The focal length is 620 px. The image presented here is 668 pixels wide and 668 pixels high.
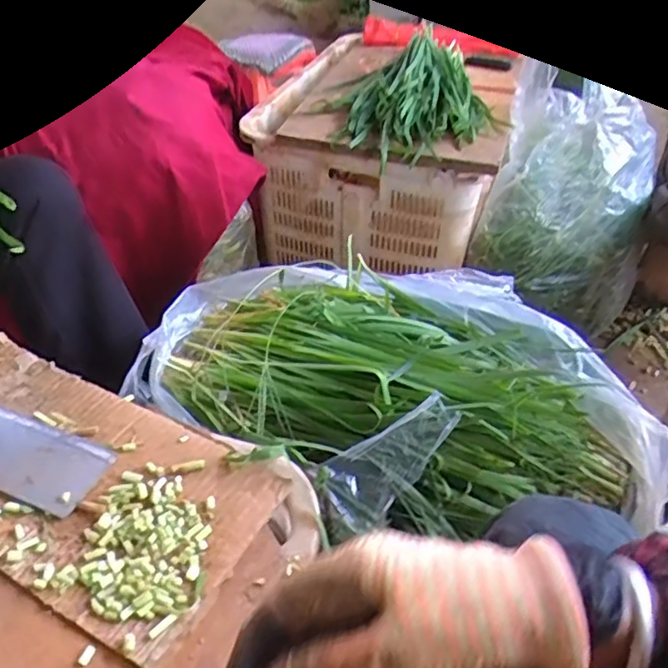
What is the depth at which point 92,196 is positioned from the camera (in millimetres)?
942

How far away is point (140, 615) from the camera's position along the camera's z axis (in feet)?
1.417

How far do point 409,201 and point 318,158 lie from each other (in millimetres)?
170

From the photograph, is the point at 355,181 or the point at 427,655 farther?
the point at 355,181

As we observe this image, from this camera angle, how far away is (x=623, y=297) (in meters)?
1.045

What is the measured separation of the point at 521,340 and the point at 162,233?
0.567 m

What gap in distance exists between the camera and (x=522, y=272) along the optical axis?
104.3cm

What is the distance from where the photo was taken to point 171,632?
0.427 metres

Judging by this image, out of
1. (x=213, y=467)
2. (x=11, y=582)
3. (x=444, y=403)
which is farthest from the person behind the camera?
(x=444, y=403)

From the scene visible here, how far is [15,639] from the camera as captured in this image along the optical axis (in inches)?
16.71

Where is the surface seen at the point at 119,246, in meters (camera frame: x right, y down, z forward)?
(-0.336, -0.138, 0.978)

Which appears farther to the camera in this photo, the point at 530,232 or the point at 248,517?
the point at 530,232

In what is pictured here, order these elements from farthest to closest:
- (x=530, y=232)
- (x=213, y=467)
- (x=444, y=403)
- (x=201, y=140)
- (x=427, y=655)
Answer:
(x=530, y=232) > (x=201, y=140) > (x=444, y=403) > (x=213, y=467) > (x=427, y=655)

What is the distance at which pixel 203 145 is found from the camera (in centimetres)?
90.7

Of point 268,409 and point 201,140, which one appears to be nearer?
point 268,409

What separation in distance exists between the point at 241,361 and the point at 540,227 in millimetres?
571

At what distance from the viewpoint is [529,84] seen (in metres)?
0.991

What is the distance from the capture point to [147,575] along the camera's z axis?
451 mm

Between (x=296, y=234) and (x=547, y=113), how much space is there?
1.563ft

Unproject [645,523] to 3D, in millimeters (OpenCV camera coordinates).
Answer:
(280, 171, 563)

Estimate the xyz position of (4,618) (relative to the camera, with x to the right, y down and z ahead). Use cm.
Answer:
(-22.9, 19.8, 43.5)

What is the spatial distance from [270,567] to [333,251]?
756mm

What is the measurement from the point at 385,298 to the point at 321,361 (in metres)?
0.146
